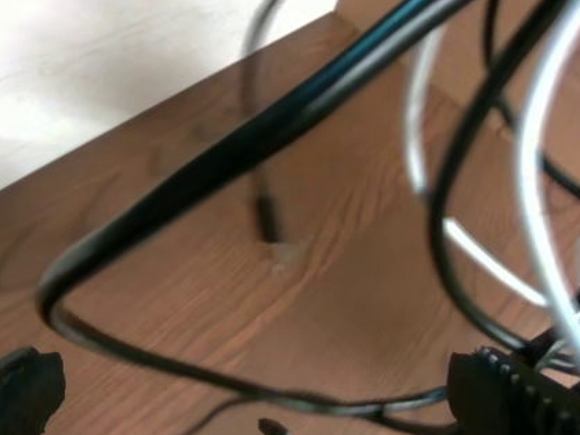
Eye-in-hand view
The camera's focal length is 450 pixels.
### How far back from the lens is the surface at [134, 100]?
about 62.0 cm

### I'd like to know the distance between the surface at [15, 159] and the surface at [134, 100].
about 18.0 cm

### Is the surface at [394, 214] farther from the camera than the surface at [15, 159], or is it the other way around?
the surface at [394, 214]

